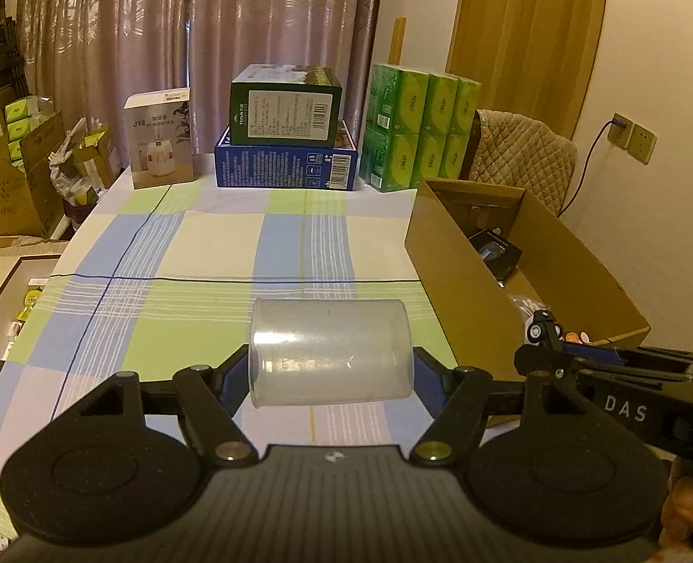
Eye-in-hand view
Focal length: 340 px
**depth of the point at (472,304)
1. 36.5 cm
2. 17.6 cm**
1.

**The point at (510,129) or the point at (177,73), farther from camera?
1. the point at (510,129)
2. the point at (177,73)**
2.

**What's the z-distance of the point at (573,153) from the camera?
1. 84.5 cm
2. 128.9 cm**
1.

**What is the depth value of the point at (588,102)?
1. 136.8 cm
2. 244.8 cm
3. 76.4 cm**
3.

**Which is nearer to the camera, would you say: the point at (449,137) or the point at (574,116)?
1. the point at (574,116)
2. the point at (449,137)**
2.

